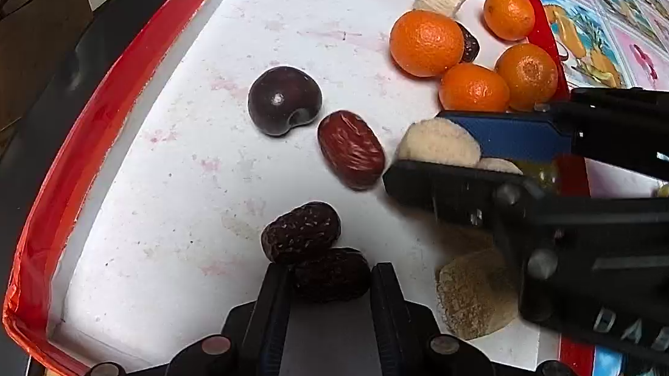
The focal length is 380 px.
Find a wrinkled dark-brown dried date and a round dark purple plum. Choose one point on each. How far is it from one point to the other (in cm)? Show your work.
Wrinkled dark-brown dried date: at (308, 230), depth ~ 12.3 cm
Round dark purple plum: at (285, 95), depth ~ 14.1 cm
Offset in the image plane ~ 5.0 cm
Depth offset = 14.1 - 12.3 = 1.8 cm
Straight-line distance = sqrt(offset in the image plane**2 + depth offset**2) = sqrt(5.0**2 + 1.8**2) = 5.3 cm
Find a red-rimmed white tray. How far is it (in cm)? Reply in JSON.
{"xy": [139, 246], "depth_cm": 12.7}
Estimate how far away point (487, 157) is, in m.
0.14
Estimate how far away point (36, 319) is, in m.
0.09
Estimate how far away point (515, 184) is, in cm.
9.1
